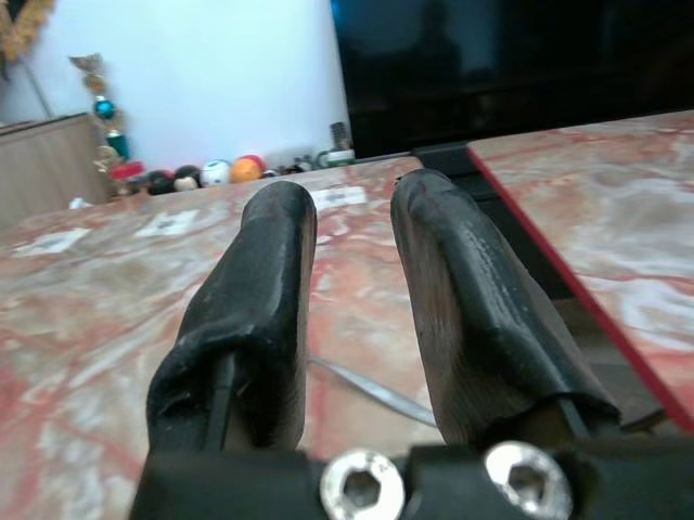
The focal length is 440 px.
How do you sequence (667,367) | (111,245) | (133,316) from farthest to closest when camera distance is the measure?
(111,245) → (133,316) → (667,367)

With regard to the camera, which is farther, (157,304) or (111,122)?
(111,122)

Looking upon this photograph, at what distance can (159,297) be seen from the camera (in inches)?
20.08

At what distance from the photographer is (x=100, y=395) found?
1.205 ft

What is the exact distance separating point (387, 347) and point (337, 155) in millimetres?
1073

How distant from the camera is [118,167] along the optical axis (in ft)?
4.357

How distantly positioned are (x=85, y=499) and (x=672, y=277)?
18.53 inches

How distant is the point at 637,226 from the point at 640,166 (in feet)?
0.692

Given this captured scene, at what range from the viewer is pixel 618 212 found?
48.1cm

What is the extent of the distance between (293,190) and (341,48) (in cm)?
117.6

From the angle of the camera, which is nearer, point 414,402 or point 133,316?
point 414,402

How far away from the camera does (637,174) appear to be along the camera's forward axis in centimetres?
57.3

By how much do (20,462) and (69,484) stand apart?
0.192 feet

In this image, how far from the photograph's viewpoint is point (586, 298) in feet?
1.196

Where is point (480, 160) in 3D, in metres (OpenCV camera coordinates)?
(0.241, -0.163, 0.754)

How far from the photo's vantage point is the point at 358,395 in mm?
318

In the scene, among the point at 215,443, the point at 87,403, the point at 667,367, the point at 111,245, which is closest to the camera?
the point at 215,443

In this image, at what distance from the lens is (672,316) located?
1.049ft

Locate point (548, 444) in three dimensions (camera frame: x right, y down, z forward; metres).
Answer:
(0.032, 0.029, 0.066)

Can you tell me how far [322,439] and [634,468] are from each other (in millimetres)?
260

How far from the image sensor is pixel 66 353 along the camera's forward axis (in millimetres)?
436

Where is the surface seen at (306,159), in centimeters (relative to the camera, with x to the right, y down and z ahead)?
(-11.8, -30.7, 141.5)
